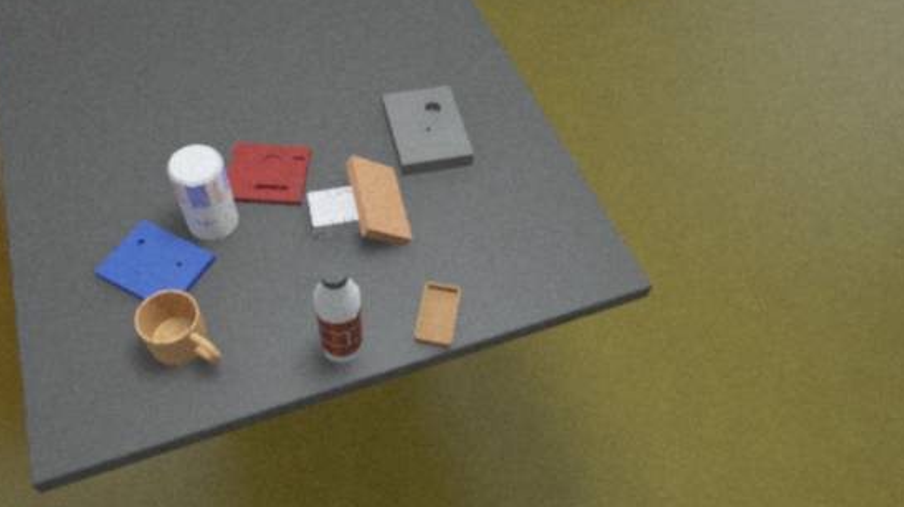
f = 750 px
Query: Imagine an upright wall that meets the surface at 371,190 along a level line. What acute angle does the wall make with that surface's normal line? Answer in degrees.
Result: 34
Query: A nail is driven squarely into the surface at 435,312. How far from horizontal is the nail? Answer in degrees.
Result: 90
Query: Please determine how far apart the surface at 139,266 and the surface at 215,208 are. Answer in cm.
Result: 13
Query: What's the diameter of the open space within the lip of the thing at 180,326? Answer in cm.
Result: 7
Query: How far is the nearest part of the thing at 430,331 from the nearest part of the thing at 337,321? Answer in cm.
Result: 6
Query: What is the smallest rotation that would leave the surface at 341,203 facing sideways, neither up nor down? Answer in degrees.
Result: 90
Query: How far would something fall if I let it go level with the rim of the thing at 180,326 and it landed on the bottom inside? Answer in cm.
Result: 6
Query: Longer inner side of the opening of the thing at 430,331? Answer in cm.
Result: 8
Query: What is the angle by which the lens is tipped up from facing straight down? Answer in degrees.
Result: 35
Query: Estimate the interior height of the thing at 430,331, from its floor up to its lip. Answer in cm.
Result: 1
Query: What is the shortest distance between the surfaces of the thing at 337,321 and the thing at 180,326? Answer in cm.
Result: 12
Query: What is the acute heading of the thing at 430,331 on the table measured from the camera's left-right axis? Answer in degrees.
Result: 81
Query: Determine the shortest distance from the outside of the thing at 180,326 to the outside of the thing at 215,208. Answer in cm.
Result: 11
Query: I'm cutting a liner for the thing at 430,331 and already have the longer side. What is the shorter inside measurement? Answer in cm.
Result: 4
